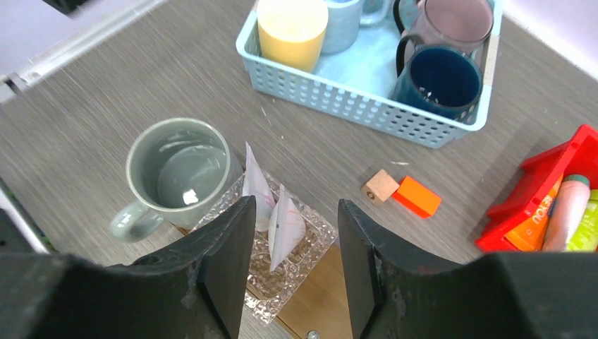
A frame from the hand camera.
What's the spatial distance between the orange block at (417,196) and the grey-green mug at (180,169), in inches? Between the orange block at (417,196) and the grey-green mug, the distance is 11.1 inches.
Find the true width of the small wooden block at (381,186). I need it in inches. Measured across, the small wooden block at (381,186) comes to 1.5 inches.
